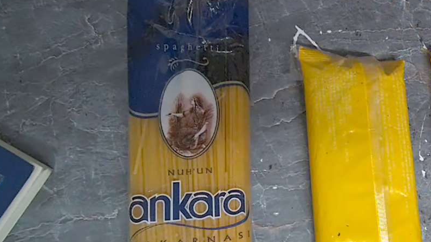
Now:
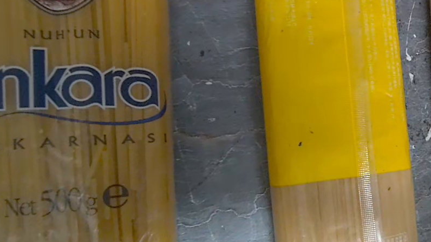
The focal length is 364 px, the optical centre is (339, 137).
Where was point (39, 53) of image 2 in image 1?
[176, 184]
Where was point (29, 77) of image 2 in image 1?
[170, 200]
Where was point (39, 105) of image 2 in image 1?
[175, 218]
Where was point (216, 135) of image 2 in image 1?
[279, 225]
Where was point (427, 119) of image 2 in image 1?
out of view
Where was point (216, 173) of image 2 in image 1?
out of view
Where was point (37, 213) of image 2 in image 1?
out of view
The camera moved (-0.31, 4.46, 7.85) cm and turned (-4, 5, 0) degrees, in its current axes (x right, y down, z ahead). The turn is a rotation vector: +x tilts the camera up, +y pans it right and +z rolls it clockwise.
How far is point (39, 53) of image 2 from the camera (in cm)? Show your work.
Match in image 1: (176, 184)
Lens distortion: small, but non-square pixels can throw off triangulation
Estimated depth ~ 14.9 cm
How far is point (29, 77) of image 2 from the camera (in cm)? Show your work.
Match in image 1: (170, 200)
Lens distortion: small
Without the rotation = (170, 200) rotated by (4, -5, 0) degrees = (132, 176)
Parallax in x = 132 - 29 = 103 px
Pixels from centre = 132 - 339 = -207 px
Depth = (focal length * move right - pixels from centre * move ahead) / parallax = (364 * (-0.31) - (-207) * 7.85) / 103 = (-112.84 - (-1624.95)) / 103 = 1512.11 / 103 = 14.7 cm
